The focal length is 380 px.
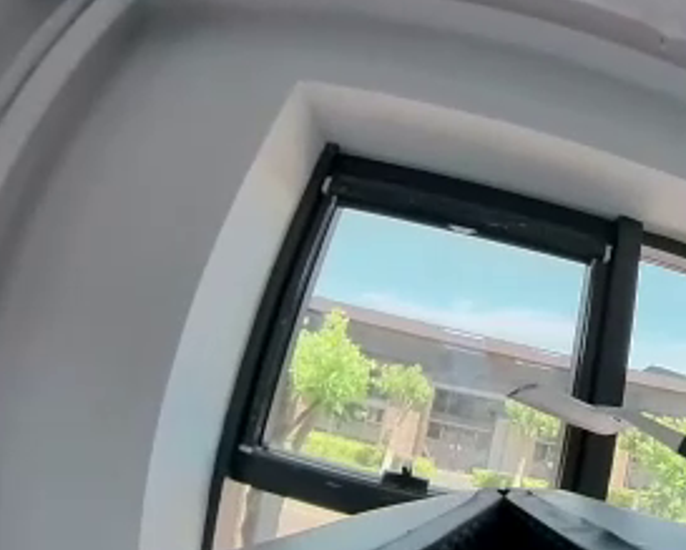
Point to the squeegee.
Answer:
[609,418]

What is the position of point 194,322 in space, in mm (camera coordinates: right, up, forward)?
(-305, -93, 816)

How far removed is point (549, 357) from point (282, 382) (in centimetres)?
75.2

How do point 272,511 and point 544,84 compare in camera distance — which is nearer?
point 544,84

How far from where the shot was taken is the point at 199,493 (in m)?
0.889

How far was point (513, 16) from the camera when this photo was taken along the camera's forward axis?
74.8 centimetres

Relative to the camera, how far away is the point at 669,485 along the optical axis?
694 mm

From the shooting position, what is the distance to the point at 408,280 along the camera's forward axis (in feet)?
3.650

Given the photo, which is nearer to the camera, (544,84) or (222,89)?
(544,84)

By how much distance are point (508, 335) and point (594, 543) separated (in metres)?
1.028

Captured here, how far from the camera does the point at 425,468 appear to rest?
94.6 centimetres

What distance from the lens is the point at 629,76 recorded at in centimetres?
71.4

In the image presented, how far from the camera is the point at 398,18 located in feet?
2.984

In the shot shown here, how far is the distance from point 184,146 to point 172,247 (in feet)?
0.851

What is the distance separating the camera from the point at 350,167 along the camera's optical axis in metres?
1.167

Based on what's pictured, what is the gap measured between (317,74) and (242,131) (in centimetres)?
22.6

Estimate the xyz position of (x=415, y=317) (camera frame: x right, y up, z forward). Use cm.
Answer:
(20.1, -12.1, 107.4)
